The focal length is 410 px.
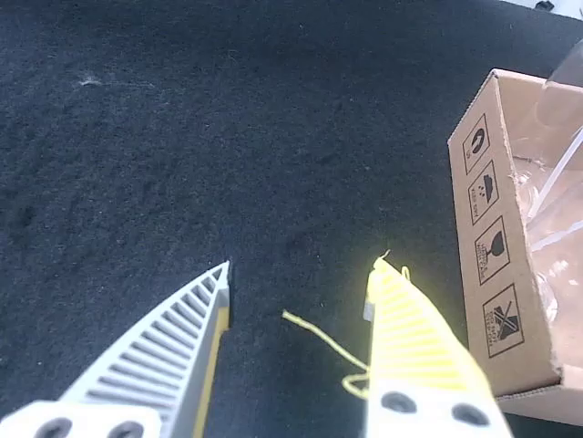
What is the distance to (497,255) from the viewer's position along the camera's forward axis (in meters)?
0.169

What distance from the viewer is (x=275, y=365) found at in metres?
0.165

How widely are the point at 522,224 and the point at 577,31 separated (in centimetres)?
29.2

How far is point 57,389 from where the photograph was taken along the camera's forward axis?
15.2cm

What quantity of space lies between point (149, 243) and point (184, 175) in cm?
4.2

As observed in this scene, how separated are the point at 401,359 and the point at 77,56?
0.852 feet

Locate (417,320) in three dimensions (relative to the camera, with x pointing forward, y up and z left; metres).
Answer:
(0.102, -0.026, -0.034)

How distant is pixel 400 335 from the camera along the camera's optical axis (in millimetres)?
99

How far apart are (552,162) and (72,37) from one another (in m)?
0.300

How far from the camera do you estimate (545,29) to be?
340 millimetres

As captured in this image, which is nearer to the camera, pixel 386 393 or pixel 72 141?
pixel 386 393

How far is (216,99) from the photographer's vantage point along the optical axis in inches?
9.80

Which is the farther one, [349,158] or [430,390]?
[349,158]

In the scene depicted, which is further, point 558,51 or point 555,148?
point 558,51

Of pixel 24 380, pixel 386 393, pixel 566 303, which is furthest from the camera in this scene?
pixel 566 303

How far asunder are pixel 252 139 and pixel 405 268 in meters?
0.108

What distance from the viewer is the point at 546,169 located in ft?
0.772

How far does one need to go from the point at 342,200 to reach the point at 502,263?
80 millimetres

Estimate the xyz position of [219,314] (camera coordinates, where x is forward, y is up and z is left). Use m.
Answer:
(0.114, -0.028, 0.017)

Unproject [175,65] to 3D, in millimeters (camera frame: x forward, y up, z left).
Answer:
(263, 94, 66)

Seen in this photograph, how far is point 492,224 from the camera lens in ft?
0.586

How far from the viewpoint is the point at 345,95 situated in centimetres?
26.4

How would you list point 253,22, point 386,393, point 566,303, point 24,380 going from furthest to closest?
point 253,22 → point 566,303 → point 24,380 → point 386,393
